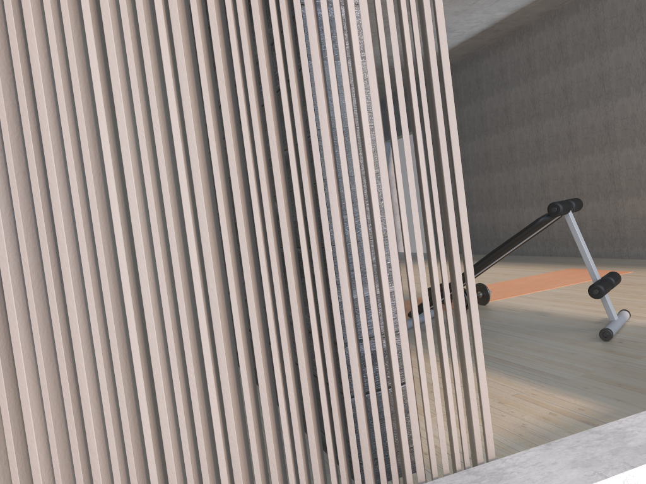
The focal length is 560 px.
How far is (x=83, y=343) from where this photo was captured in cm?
94

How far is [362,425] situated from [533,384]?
5.04 feet

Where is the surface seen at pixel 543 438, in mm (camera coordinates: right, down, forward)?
(734, 656, 1863)

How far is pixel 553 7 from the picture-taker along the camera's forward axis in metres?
6.07

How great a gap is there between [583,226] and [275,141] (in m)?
5.98

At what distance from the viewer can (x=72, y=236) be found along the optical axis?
0.95 metres

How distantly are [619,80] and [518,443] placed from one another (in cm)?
492

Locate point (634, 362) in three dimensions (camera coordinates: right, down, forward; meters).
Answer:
(1.40, 0.54, 2.52)

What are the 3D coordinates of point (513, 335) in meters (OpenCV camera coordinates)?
(1.11, 0.55, 3.26)

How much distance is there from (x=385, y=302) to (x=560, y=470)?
1.59 feet

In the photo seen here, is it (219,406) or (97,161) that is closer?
(97,161)

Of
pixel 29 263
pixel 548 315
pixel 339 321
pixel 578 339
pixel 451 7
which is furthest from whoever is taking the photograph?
pixel 451 7

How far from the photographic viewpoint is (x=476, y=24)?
632 centimetres

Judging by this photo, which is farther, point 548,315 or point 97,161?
point 548,315

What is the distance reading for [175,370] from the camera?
990mm

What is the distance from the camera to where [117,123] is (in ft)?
3.16

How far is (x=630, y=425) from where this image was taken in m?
1.28

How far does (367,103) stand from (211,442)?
3.54 feet

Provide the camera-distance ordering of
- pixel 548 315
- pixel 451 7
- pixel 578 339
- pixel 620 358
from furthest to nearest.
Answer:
pixel 451 7 → pixel 548 315 → pixel 578 339 → pixel 620 358

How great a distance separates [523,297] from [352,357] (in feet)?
11.9

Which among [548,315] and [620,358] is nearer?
[620,358]

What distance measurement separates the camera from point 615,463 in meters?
1.12

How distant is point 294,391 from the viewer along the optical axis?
1.07m
